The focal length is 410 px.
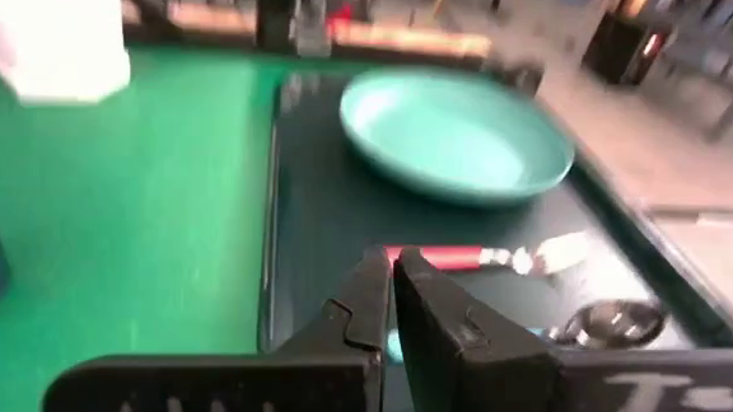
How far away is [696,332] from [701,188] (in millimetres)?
2546

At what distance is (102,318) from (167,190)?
0.431ft

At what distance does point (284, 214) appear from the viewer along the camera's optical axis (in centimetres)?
35.9

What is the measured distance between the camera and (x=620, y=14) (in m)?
3.17

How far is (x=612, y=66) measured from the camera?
3.27 meters

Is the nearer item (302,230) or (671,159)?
(302,230)

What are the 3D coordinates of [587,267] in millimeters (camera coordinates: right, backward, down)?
(192, -360, 54)

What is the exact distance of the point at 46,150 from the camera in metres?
0.38

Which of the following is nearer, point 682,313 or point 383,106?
point 682,313

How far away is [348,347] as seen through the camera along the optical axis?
0.06 metres

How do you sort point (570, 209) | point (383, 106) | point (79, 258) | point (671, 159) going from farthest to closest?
point (671, 159) > point (383, 106) > point (570, 209) > point (79, 258)

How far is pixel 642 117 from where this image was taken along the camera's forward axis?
2.90 metres

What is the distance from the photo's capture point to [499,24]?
13.197ft

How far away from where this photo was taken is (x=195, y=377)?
1.34 inches

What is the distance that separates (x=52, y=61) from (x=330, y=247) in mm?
353

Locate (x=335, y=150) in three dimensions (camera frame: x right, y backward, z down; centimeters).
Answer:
(-3.3, -44.1, -5.9)

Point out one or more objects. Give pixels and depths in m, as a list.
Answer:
- tray (325,215): 0.364 m

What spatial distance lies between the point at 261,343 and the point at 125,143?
0.902 feet
